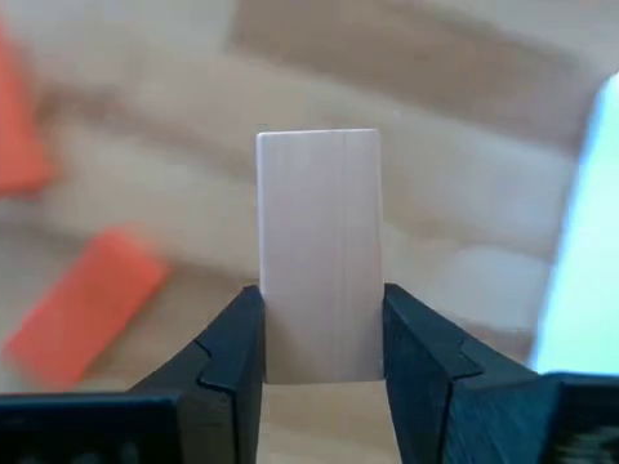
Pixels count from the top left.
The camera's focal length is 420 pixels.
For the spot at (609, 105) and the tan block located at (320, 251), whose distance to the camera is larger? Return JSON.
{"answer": "spot at (609, 105)"}
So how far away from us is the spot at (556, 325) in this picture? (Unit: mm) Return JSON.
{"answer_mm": 210}
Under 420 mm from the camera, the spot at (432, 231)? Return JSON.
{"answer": true}
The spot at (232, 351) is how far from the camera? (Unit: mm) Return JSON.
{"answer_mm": 71}
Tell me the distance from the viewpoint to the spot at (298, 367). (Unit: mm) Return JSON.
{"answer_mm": 96}
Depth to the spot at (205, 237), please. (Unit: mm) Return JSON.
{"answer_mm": 177}
